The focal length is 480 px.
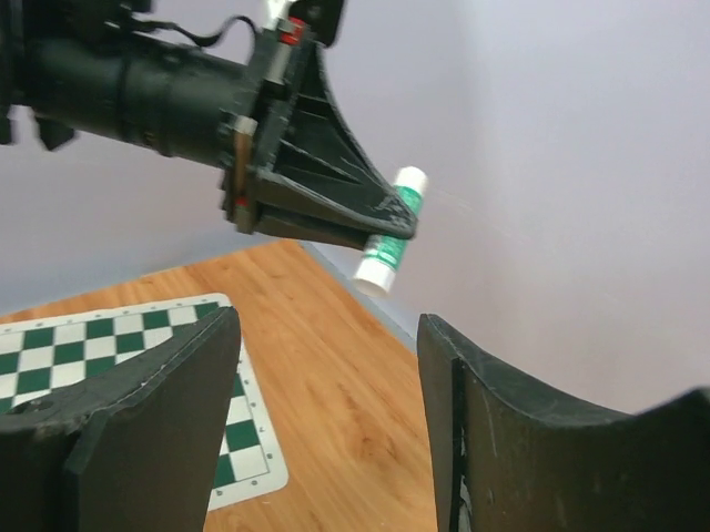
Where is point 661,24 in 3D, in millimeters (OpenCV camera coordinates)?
(260, -205, 403)

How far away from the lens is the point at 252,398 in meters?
0.605

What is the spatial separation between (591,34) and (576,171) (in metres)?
0.128

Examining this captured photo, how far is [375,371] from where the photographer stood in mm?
677

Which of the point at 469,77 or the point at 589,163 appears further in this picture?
the point at 469,77

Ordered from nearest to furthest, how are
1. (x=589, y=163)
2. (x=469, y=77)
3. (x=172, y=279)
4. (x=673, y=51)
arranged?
(x=673, y=51) < (x=589, y=163) < (x=469, y=77) < (x=172, y=279)

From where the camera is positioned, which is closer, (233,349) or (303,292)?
(233,349)

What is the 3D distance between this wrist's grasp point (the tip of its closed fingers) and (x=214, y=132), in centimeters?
13.4

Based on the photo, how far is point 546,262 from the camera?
54.4 cm

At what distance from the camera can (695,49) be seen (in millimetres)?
390

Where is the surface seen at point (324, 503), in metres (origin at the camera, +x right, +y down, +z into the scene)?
(-0.033, 0.257, 0.513)

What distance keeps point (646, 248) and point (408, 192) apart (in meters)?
0.323

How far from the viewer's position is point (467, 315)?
659 mm

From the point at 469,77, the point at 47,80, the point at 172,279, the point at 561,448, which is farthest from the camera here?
the point at 172,279

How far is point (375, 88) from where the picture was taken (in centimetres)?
68.3

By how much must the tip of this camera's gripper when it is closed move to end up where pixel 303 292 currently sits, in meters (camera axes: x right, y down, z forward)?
(-0.077, 0.026, 0.646)

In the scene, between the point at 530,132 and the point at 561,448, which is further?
the point at 530,132

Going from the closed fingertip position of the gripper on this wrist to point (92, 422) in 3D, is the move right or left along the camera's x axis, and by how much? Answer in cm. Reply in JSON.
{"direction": "left", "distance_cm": 2.8}

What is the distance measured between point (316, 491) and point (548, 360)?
1.021 ft

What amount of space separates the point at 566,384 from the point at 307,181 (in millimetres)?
464

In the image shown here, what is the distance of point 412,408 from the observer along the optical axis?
637mm

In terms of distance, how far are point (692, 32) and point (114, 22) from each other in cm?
43.1

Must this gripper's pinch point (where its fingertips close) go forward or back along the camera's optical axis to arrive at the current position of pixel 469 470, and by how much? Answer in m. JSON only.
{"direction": "back", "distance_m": 0.064}

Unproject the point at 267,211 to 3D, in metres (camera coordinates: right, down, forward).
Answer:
(-0.045, -0.028, 0.246)

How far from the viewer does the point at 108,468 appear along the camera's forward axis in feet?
0.220

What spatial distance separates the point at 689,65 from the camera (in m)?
0.395

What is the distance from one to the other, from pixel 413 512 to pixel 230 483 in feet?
0.663
